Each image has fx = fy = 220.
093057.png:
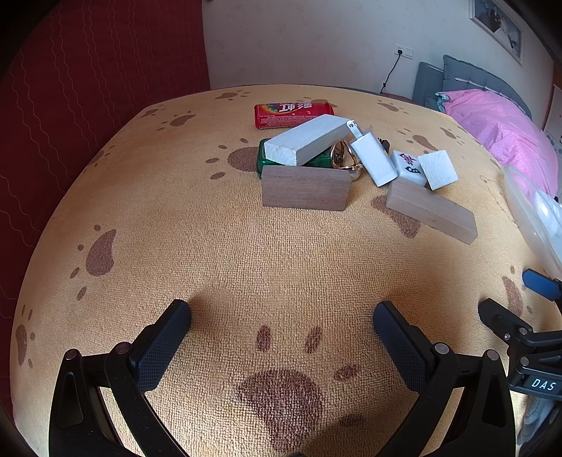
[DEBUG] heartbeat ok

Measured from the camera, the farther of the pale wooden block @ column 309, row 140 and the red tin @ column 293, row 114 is the red tin.
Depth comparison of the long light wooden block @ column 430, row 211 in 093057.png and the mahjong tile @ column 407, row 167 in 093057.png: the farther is the mahjong tile.
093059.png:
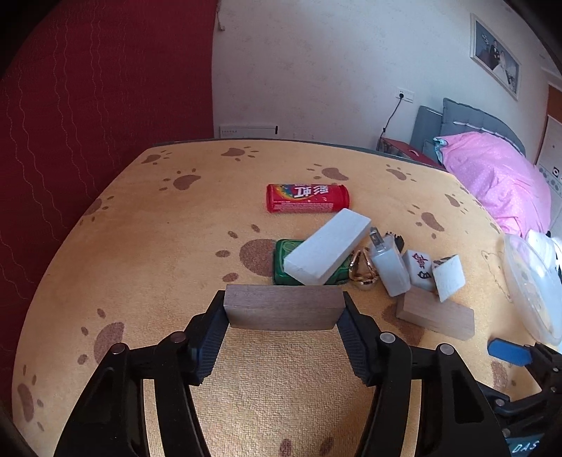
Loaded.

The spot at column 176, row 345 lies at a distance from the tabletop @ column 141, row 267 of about 5.5 in.
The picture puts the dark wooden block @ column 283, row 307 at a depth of 3.9 in.
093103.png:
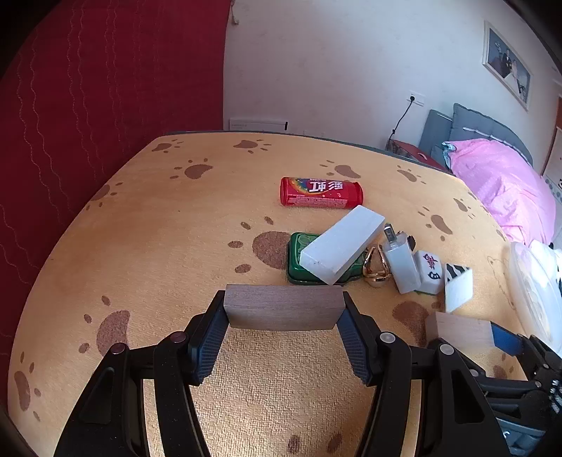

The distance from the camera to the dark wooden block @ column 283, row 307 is 4.0 in.
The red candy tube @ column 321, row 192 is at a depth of 8.7 in.
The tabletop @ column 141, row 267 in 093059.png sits 6.7 in from the camera.
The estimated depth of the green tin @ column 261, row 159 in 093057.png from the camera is 6.3 in.
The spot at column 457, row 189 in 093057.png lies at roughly 7.1 in from the camera.
